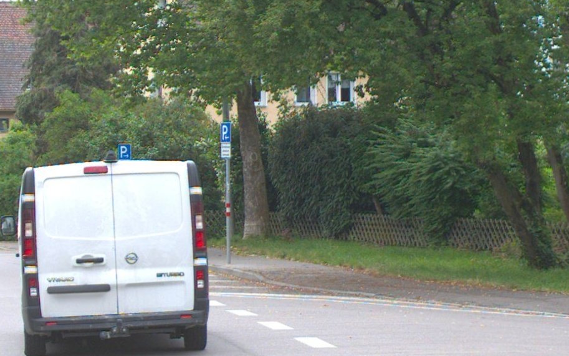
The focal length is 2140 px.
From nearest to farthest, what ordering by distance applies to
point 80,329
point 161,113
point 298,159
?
point 80,329
point 298,159
point 161,113

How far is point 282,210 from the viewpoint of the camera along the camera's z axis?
53.2 metres

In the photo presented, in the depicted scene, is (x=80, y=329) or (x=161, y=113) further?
(x=161, y=113)

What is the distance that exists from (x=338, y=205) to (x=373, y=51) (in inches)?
711

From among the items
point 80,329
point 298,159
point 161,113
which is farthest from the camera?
point 161,113

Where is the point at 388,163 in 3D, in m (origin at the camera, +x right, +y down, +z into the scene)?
(2.55, -0.34, 52.51)

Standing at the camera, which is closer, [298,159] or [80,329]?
[80,329]

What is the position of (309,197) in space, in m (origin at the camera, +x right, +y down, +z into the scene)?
(0.65, 0.49, 55.71)

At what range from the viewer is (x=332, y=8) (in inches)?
1380

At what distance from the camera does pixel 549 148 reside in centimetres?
4013

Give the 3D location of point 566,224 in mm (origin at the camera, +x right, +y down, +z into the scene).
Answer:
(5927, 975, 45195)

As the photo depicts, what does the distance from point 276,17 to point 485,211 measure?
42.8 feet

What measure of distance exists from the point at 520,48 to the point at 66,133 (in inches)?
1408

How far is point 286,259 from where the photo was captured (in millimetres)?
46056

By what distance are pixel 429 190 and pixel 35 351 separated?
1117 inches

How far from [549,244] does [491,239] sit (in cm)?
826

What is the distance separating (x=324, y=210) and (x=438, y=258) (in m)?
13.4

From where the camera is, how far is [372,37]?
118 feet

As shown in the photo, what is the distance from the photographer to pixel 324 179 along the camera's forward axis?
54502 mm

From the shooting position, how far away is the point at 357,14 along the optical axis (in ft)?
117

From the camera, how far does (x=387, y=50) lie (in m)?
35.6

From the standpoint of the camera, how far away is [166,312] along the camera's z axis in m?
20.2
